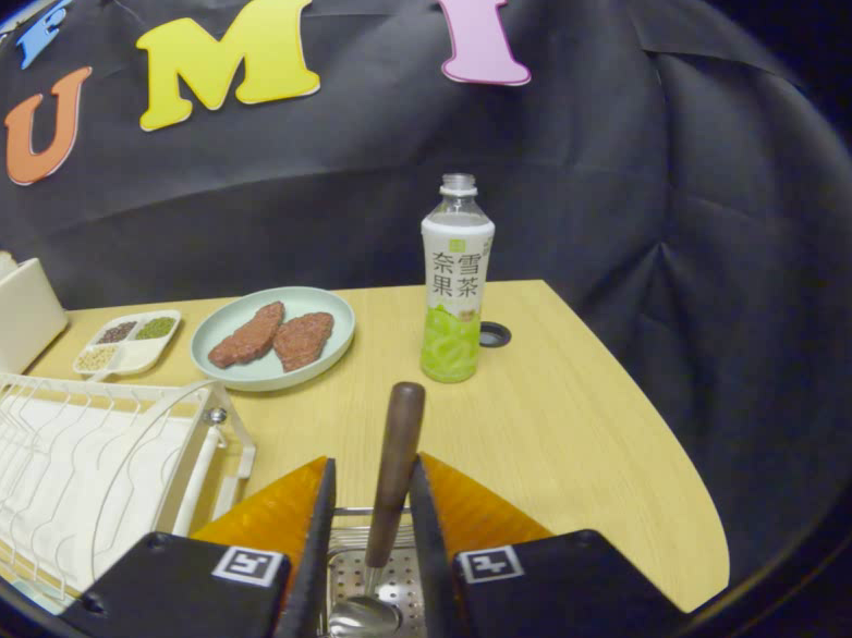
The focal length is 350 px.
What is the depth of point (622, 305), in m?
0.649
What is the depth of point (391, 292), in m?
0.548
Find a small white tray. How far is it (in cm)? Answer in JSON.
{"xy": [134, 353], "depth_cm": 38.9}
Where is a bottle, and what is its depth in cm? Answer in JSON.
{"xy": [459, 230], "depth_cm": 25.3}
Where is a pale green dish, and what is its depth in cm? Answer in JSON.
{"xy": [265, 366], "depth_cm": 37.7}
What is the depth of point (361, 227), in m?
0.574
